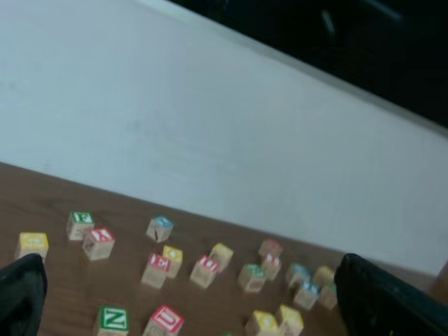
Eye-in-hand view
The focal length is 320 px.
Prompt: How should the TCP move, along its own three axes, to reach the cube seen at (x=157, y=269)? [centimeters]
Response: left 4.1cm; down 24.4cm; forward 24.5cm

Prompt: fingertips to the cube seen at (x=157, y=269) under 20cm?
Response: no

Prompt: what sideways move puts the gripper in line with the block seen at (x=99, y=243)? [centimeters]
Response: left 12.1cm

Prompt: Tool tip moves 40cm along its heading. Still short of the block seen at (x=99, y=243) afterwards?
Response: no

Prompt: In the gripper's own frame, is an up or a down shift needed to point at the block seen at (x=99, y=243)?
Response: down

